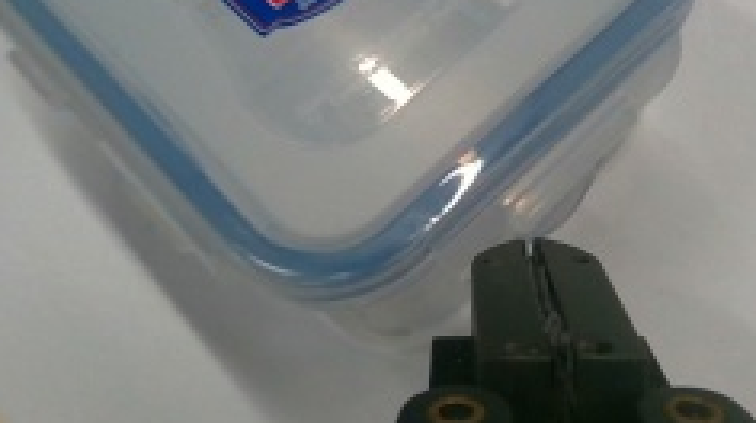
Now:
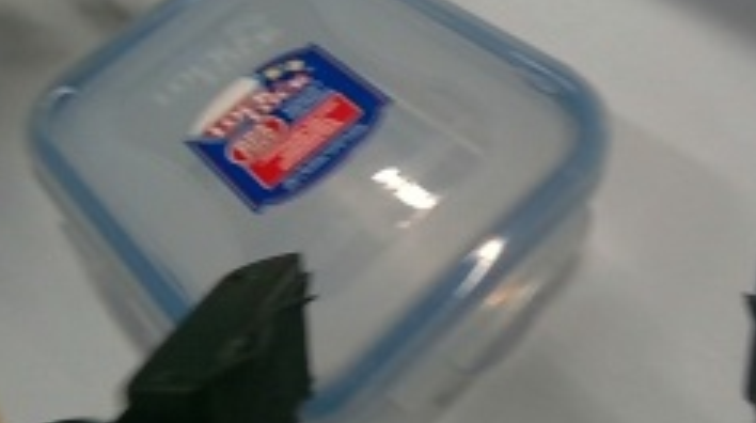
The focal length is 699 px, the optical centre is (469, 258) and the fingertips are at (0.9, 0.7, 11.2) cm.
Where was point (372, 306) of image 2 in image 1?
[416, 151]
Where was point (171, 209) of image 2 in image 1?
[152, 31]
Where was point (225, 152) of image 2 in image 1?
out of view
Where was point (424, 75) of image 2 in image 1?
out of view
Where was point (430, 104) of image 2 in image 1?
out of view
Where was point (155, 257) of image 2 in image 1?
[135, 91]
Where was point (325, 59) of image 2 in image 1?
out of view
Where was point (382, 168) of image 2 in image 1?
out of view
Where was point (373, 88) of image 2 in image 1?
out of view
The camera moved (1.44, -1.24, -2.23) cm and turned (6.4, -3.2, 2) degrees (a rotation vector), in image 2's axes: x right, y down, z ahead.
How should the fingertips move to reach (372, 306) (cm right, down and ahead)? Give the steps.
Same point in image 1: (416, 151)
Lens distortion: small
Corrected for the turn = (416, 151) rotated by (-6.4, 3.2, -2) degrees = (453, 231)
Shift in x = 453 - 372 = 81 px
Pixels from centre = 453 - 469 = -16 px
Depth = (focal length × move right - pixels from centre × move ahead) / shift = (699 × 1.44 - (-16) × (-2.23)) / 81 = (1006.56 - 35.68) / 81 = 970.88 / 81 = 12.0 cm
Right of the camera = (x - centre x) × depth / focal length = (372 - 469) × 12.0 / 699 = -1.7 cm
Down from the camera = (y - centre y) × depth / focal length = (306 - 258) × 12.0 / 699 = 0.8 cm
Offset = (right, down, depth) - fingertips = (-1.7, 0.8, 12.0) - (0.9, 0.7, 11.2) = (-2.6, 0.1, 0.8) cm
Would the fingertips close on that exact spot? maybe
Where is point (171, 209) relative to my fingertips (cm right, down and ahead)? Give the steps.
Same point in image 1: (152, 31)
Lens distortion: small
Corrected for the turn = (152, 31) rotated by (-6.4, 3.2, -2) degrees = (200, 129)
Shift in y = 129 - 209 = -80 px
Pixels from centre = 129 - 258 = -129 px
Depth = (focal length × move down - pixels from centre × move ahead) / shift = (699 × (-1.24) - (-129) × (-2.23)) / (-80) = (-866.76 - 287.67) / (-80) = -1154.43 / (-80) = 14.4 cm
Right of the camera = (x - centre x) × depth / focal length = (171 - 469) × 14.4 / 699 = -6.1 cm
Down from the camera = (y - centre y) × depth / focal length = (209 - 258) × 14.4 / 699 = -1.0 cm
Offset = (right, down, depth) - fingertips = (-6.1, -1.0, 14.4) - (0.9, 0.7, 11.2) = (-7.0, -1.7, 3.2) cm
Would the fingertips close on that exact spot? no
